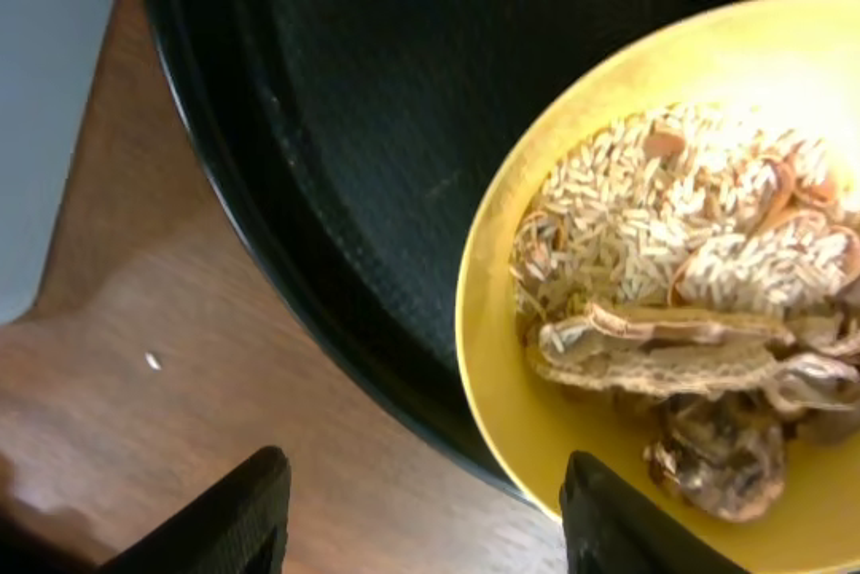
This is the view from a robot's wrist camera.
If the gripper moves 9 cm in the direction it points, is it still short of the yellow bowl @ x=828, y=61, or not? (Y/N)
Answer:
N
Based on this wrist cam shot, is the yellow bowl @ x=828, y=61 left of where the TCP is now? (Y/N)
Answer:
N
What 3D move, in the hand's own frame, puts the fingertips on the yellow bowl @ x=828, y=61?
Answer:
8.6 cm to the right, 6.9 cm up, 4.7 cm forward
